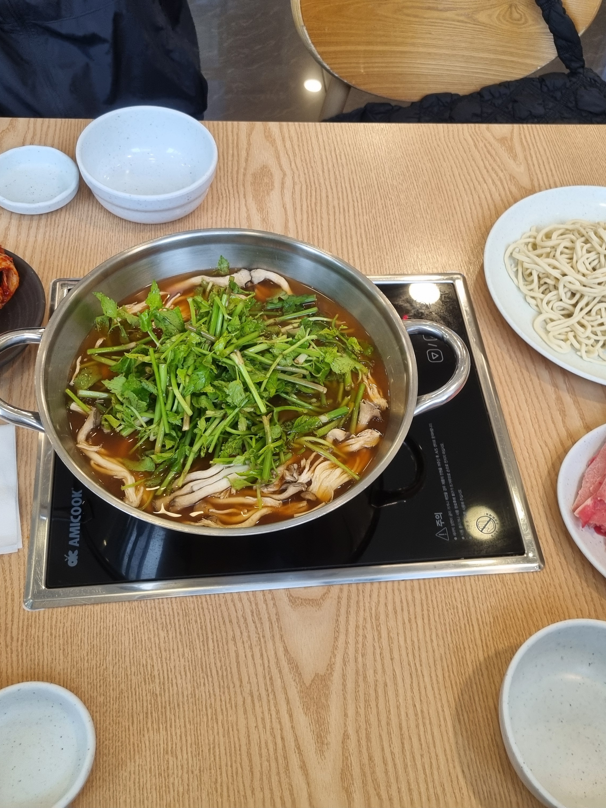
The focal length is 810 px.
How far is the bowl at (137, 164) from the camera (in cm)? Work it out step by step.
Opposite edges: (75, 160), (217, 160)
Actual span ≈ 14.6 cm
Apparent span = 217 - 75 = 142 px
Depth = focal length · actual span / apparent span = 810 · 14.6 / 142 = 83.3 cm
